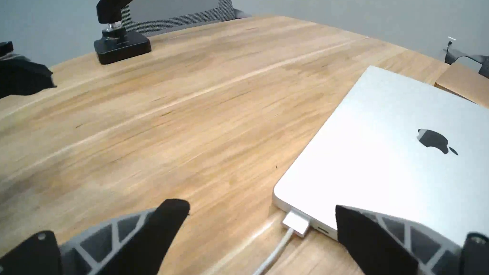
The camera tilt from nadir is 50 deg.
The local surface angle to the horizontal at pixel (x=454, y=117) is 0 deg.
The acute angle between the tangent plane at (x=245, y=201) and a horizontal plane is 0 deg.
